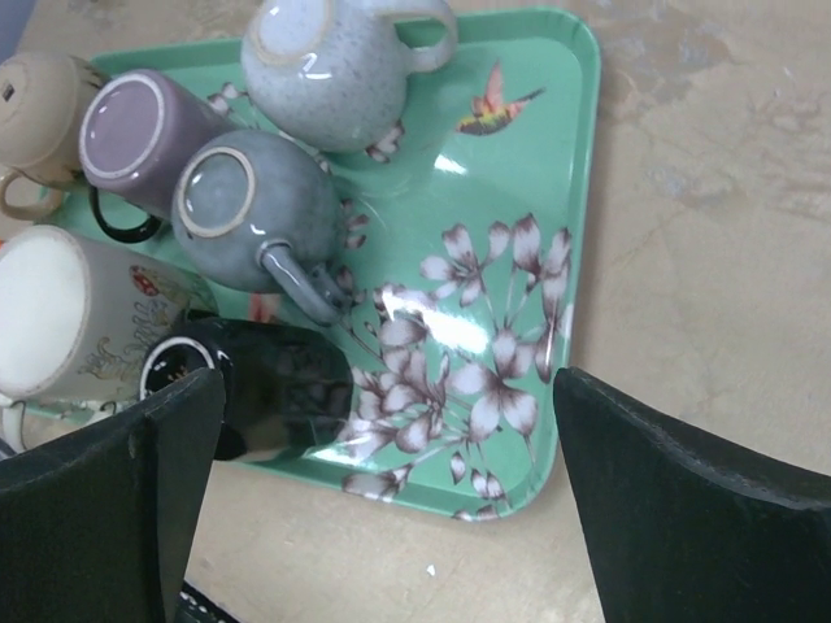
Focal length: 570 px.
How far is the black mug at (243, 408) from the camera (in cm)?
29.3
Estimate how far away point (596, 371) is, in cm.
31.4
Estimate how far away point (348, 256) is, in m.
0.377
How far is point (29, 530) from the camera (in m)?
0.070
